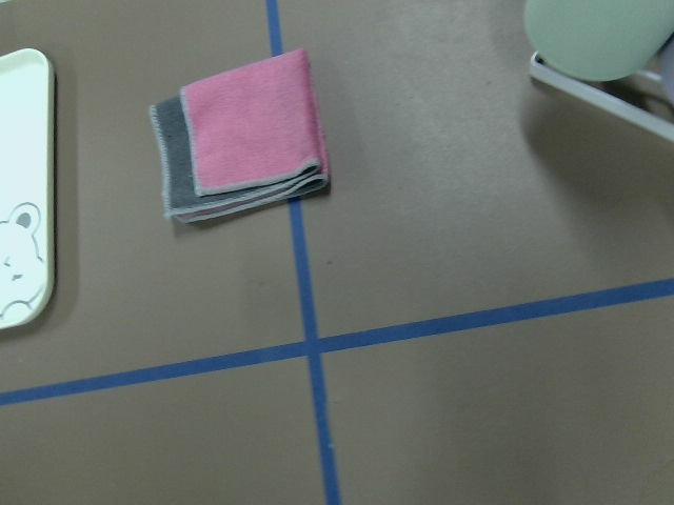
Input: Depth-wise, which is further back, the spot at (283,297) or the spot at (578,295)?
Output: the spot at (283,297)
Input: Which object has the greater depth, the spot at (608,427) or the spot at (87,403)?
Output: the spot at (87,403)
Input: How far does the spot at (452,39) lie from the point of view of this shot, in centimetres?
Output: 36.5 cm
